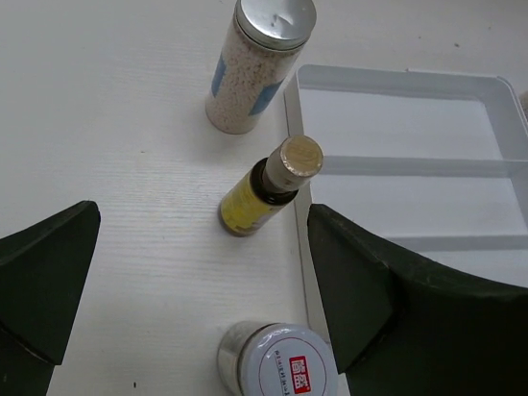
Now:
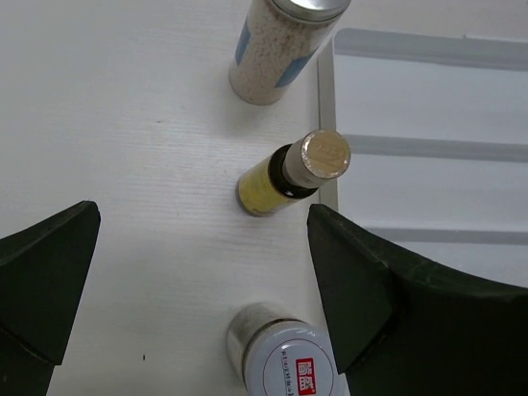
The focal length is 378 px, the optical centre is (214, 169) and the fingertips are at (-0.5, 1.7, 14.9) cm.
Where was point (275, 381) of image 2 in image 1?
[271, 381]
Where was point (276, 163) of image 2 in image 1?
[256, 174]
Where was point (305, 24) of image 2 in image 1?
[274, 52]
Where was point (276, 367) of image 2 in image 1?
[271, 367]
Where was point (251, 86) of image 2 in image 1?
[227, 116]
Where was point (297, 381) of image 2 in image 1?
[291, 379]
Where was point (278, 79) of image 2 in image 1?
[252, 106]
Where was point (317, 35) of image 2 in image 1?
[284, 63]
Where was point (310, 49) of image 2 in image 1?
[279, 77]
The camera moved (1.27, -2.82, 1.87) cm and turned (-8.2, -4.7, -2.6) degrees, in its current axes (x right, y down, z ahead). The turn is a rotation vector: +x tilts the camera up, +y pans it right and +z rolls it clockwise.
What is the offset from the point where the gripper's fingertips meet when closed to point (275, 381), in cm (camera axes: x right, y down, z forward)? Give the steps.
Same point in image 1: (271, 381)
Lens distortion: small
With the camera's turn undone = (271, 381) rotated by (8.2, 4.7, 2.6) degrees = (290, 320)
Disparity in y = 320 - 381 = -61 px
Pixels from centre = 320 - 169 = 151 px
Depth = (focal length * move down - pixels from centre * move ahead) / disparity = (378 * (-2.82) - 151 * 1.87) / (-61) = (-1065.96 - 282.37) / (-61) = -1348.33 / (-61) = 22.1 cm
Right of the camera = (x - centre x) * depth / focal length = (275 - 214) * 22.1 / 378 = 3.6 cm
Down from the camera = (y - centre y) * depth / focal length = (381 - 169) * 22.1 / 378 = 12.4 cm
Offset = (right, down, depth) - fingertips = (3.6, 12.4, 22.1) - (-0.5, 1.7, 14.9) = (4.1, 10.7, 7.2) cm
Would closing now pinch that exact spot? no
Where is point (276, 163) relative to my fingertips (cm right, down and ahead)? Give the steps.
Same point in image 1: (256, 174)
Lens distortion: small
With the camera's turn undone = (256, 174) rotated by (8.2, 4.7, 2.6) degrees = (289, 122)
Disparity in y = 122 - 163 = -41 px
Pixels from centre = 122 - 169 = -47 px
Depth = (focal length * move down - pixels from centre * move ahead) / disparity = (378 * (-2.82) - (-47) * 1.87) / (-41) = (-1065.96 - (-87.89)) / (-41) = -978.07 / (-41) = 23.9 cm
Right of the camera = (x - centre x) * depth / focal length = (276 - 214) * 23.9 / 378 = 3.9 cm
Down from the camera = (y - centre y) * depth / focal length = (163 - 169) * 23.9 / 378 = -0.4 cm
Offset = (right, down, depth) - fingertips = (3.9, -0.4, 23.9) - (-0.5, 1.7, 14.9) = (4.4, -2.1, 9.0) cm
Would closing now pinch that exact spot? no
